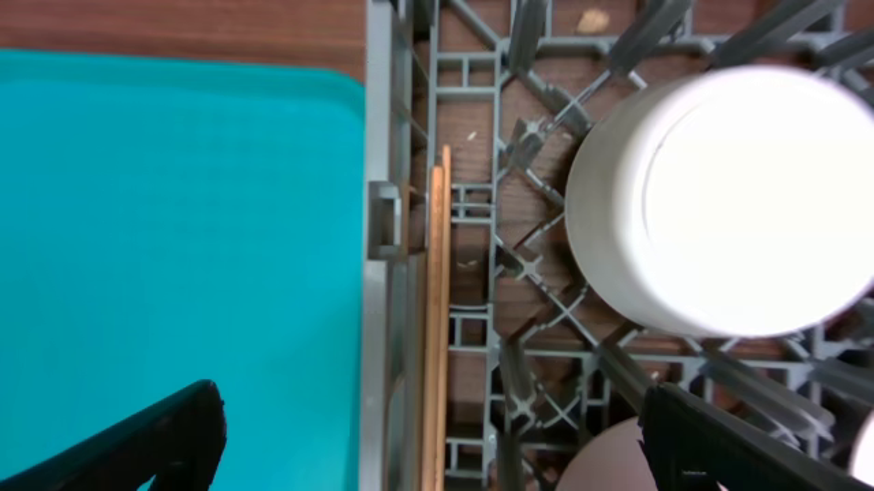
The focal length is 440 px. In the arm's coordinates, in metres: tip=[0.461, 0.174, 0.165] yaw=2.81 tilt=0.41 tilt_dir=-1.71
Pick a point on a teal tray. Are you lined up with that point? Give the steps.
Teal tray: pixel (183, 164)
Where the gripper would land: (458, 296)
Gap right in the image ≈ -0.172 m
Gap up in the image ≈ 0.079 m
Image right, in the arm's axes = (cos(yaw), sin(yaw)) = (cos(2.81), sin(2.81)) = (-0.946, 0.326)
Image up, in the arm's axes = (-sin(yaw), cos(yaw)) = (-0.326, -0.946)
Move = gap right × image right + gap up × image up = -0.172 × (-0.946, 0.326) + 0.079 × (-0.326, -0.946) = (0.137, -0.131) m
Goal = tip + move = (0.461, 0.174) + (0.137, -0.131) = (0.598, 0.043) m
Length of the move = √(0.137² + (-0.131)²) = 0.190 m
Lined up (within 0.02 m)? 0.190 ≥ 0.02, so no
